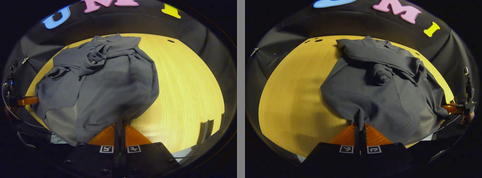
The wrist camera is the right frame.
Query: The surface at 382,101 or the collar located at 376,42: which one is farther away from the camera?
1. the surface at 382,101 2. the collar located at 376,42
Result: 2
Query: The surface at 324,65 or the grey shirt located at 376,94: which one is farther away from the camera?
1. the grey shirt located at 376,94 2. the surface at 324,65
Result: 2
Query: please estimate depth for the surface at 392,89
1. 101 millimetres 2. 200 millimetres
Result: 2
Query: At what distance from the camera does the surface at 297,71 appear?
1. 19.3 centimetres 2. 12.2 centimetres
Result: 1
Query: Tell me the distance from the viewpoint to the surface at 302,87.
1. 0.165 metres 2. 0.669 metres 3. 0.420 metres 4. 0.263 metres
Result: 1
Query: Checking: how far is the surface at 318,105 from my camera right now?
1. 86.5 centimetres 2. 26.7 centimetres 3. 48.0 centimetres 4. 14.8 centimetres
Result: 4
